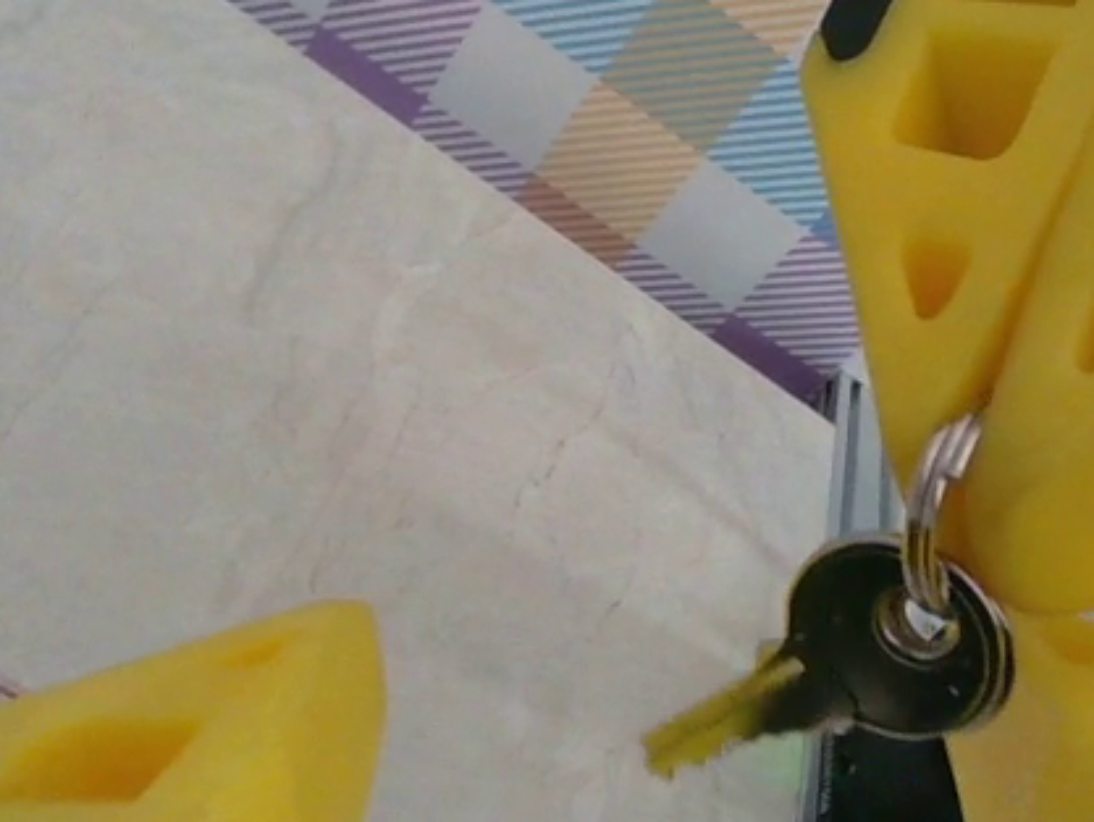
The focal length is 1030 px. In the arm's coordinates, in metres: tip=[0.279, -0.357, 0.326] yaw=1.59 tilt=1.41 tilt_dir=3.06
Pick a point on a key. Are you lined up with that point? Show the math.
Key: pixel (880, 649)
Where the gripper would land if it went straight down: (662, 653)
Gap right in the image ≈ 0.000 m
Gap up in the image ≈ -0.014 m
Image right, in the arm's axes = (cos(yaw), sin(yaw)) = (cos(1.59), sin(1.59)) = (-0.019, 1.000)
Image up, in the arm's axes = (-sin(yaw), cos(yaw)) = (-1.000, -0.019)
Move = gap right × image right + gap up × image up = 0.000 × (-0.019, 1.000) + (-0.014) × (-1.000, -0.019) = (0.014, 0.000) m
New position = tip + move = (0.279, -0.357) + (0.014, 0.000) = (0.293, -0.357) m
Distance to move = √(0.014² + 0.000²) = 0.014 m
Lined up (within 0.02 m)? 0.014 < 0.02, so yes
